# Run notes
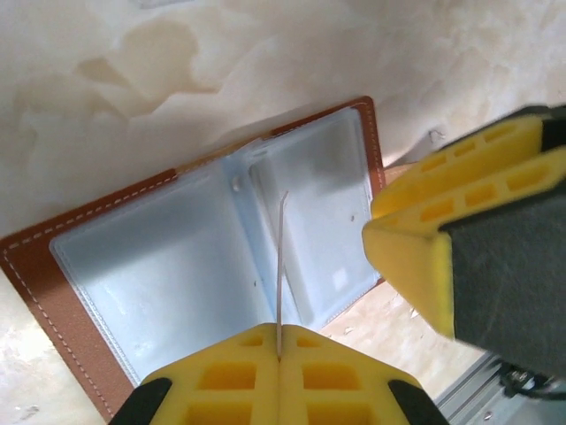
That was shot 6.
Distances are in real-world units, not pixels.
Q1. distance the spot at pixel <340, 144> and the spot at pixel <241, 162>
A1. 4.7cm

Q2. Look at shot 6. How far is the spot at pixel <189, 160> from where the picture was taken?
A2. The spot at pixel <189, 160> sits about 13.1cm away.

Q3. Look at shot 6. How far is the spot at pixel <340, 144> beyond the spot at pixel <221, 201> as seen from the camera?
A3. Approximately 2.1cm.

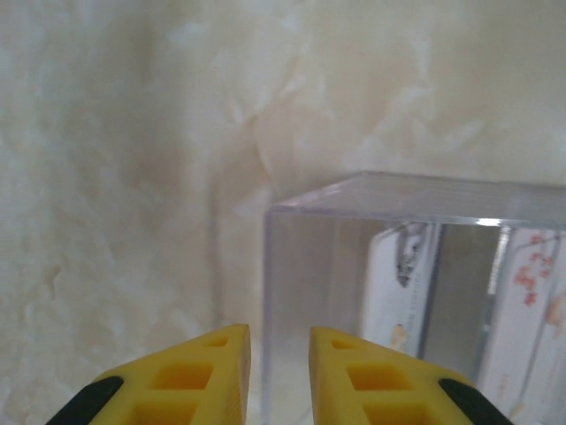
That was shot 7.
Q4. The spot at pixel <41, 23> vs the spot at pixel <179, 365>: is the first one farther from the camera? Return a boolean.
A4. True

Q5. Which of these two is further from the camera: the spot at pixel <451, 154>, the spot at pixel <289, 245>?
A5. It would be the spot at pixel <289, 245>.

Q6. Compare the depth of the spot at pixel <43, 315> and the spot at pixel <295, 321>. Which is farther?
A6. Looks like the spot at pixel <43, 315>.

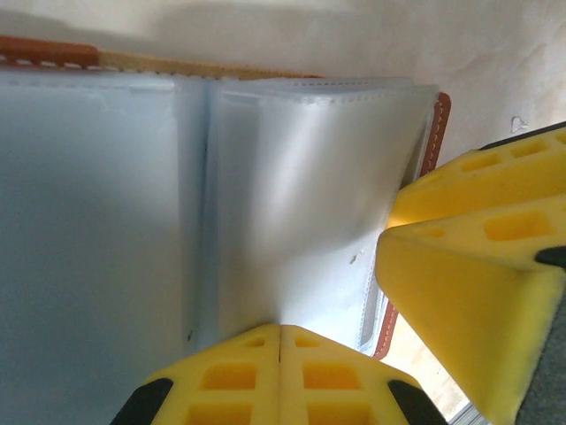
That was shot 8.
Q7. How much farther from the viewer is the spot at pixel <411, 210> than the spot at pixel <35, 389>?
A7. By about 3.1cm.

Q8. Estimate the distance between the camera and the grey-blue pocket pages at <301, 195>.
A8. It's roughly 7.7cm from the lens.

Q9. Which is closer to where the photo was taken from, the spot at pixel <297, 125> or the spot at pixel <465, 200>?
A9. It's the spot at pixel <297, 125>.

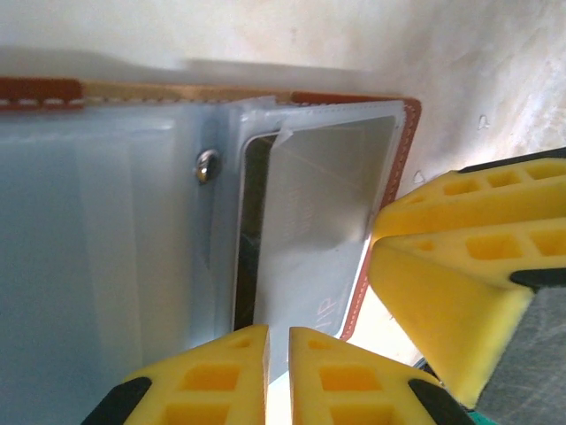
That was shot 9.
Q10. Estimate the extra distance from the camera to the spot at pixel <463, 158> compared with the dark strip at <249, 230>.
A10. The spot at pixel <463, 158> sits 8.8cm further back.

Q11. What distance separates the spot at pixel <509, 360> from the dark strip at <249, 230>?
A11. Best guess: 6.0cm.

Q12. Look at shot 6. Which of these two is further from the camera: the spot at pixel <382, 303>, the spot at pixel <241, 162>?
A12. It would be the spot at pixel <382, 303>.

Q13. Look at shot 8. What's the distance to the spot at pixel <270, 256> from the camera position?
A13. 8.0cm.

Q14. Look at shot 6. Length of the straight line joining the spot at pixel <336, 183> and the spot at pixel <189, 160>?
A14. It's about 6.5cm.

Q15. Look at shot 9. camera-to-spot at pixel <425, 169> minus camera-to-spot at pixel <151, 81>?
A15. Close to 8.6cm.

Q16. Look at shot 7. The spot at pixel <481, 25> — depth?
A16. Somewhere near 12.6cm.

